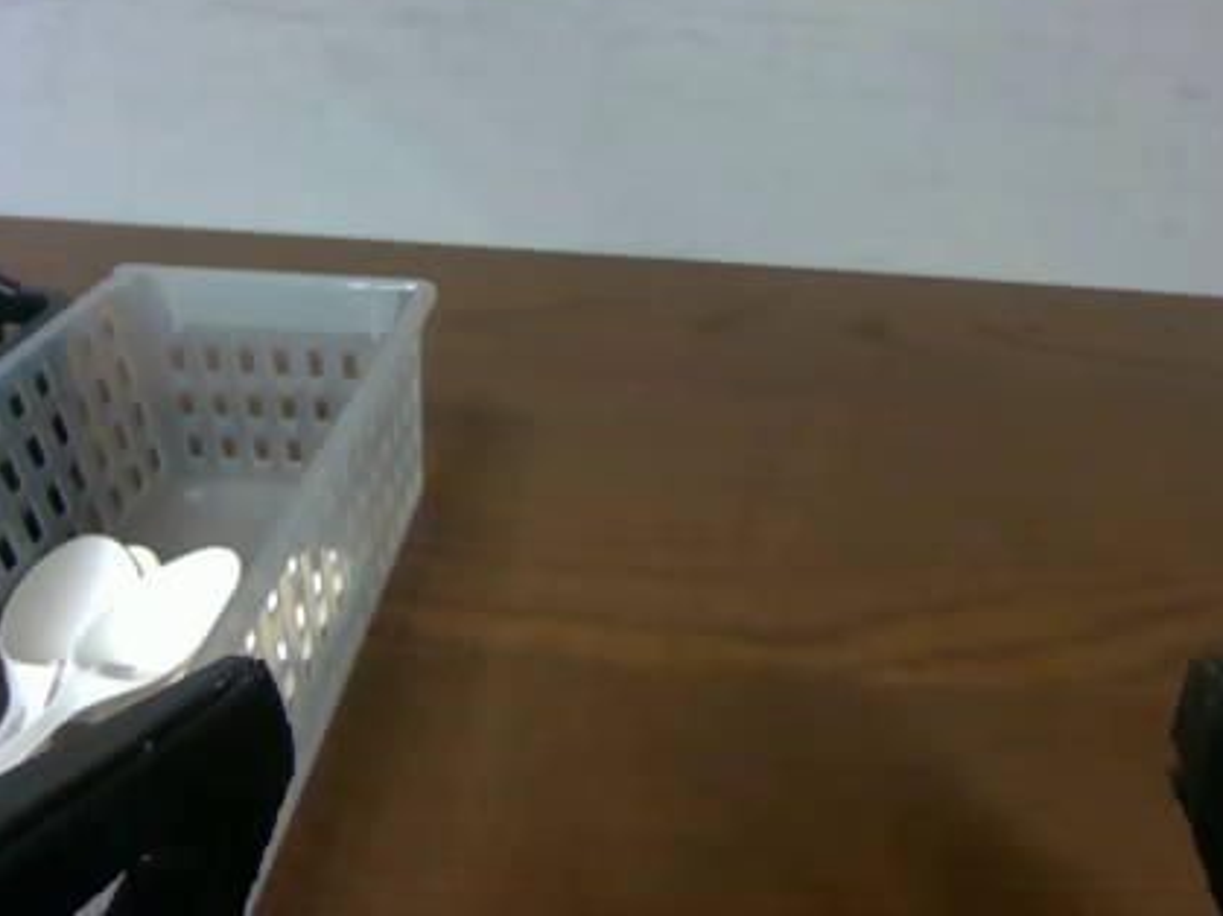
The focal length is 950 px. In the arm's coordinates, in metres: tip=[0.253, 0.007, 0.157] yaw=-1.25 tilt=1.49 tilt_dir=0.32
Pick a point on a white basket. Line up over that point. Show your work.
White basket: pixel (199, 418)
Spot straight below the gripper: below the picture
Offset right in the picture ≈ -0.204 m
Offset up in the picture ≈ 0.256 m
Picture right, in the arm's axes = (cos(yaw), sin(yaw)) = (cos(-1.25), sin(-1.25)) = (0.315, -0.949)
Picture up, in the arm's axes = (-sin(yaw), cos(yaw)) = (0.949, 0.315)
Move = offset right × picture right + offset up × picture up = -0.204 × (0.315, -0.949) + 0.256 × (0.949, 0.315) = (0.179, 0.274) m
Target = tip + move = (0.253, 0.007) + (0.179, 0.274) = (0.432, 0.281) m
Length of the move = √(0.179² + 0.274²) = 0.327 m
Lined up already (within 0.02 m)? 0.327 ≥ 0.02, so no
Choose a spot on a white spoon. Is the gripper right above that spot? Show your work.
White spoon: pixel (141, 640)
Spot straight below the gripper: below the picture
Offset right in the picture ≈ -0.174 m
Offset up in the picture ≈ 0.151 m
Picture right, in the arm's axes = (cos(yaw), sin(yaw)) = (cos(-1.25), sin(-1.25)) = (0.315, -0.949)
Picture up, in the arm's axes = (-sin(yaw), cos(yaw)) = (0.949, 0.315)
Move = offset right × picture right + offset up × picture up = -0.174 × (0.315, -0.949) + 0.151 × (0.949, 0.315) = (0.088, 0.213) m
Target = tip + move = (0.253, 0.007) + (0.088, 0.213) = (0.341, 0.220) m
Length of the move = √(0.088² + 0.213²) = 0.230 m
Lined up (within 0.02 m)? 0.230 ≥ 0.02, so no
